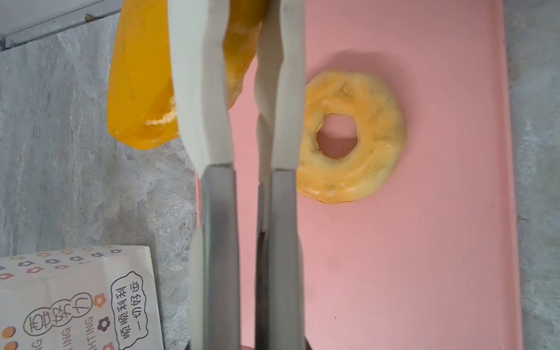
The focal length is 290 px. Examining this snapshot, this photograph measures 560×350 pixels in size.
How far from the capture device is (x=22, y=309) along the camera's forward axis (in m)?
0.22

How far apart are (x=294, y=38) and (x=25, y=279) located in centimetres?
29.5

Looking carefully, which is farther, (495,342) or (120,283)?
(120,283)

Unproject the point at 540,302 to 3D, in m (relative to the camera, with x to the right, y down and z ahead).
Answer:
(0.179, 0.083, 0.221)

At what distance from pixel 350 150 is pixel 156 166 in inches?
9.29

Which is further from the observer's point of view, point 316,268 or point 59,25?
point 59,25

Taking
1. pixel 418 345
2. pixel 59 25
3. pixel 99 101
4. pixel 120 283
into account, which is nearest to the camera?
pixel 418 345

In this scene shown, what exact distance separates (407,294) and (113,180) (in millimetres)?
372

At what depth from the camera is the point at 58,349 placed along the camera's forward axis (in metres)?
0.23

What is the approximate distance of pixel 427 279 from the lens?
9.52 inches

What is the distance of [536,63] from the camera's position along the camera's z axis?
227mm

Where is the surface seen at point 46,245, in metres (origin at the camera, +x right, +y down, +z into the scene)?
(-0.390, 0.109, 0.437)

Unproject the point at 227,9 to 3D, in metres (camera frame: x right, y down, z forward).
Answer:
(-0.014, -0.040, 0.076)

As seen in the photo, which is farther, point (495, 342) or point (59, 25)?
point (59, 25)

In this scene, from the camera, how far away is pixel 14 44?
0.51 m

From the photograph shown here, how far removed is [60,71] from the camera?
43.1 centimetres

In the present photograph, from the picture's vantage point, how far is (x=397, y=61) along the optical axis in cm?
25.3

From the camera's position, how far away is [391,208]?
252 mm

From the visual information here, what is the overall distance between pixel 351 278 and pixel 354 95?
0.15m

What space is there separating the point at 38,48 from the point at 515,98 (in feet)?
2.10

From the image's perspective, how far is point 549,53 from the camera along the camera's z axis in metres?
0.23

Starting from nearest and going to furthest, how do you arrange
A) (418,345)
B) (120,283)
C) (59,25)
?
(418,345), (120,283), (59,25)

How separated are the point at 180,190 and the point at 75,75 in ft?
0.87
